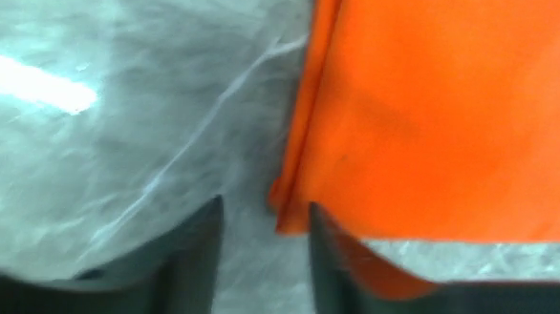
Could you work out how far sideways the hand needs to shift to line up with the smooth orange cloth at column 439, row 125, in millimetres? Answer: right by 77
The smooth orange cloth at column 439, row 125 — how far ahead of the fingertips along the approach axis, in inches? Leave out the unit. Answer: 1.5
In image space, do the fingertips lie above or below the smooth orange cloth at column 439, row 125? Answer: below
